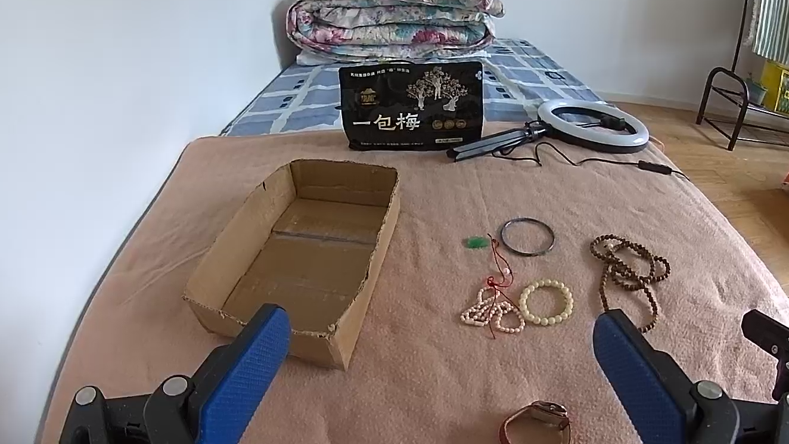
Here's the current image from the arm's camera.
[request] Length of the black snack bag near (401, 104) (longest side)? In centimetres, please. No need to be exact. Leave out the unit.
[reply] 24
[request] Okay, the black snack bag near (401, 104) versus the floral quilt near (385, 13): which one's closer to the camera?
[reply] black snack bag
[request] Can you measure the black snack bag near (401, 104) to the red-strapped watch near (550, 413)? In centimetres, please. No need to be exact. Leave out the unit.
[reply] 50
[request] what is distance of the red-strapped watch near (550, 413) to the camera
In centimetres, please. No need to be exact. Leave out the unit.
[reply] 25
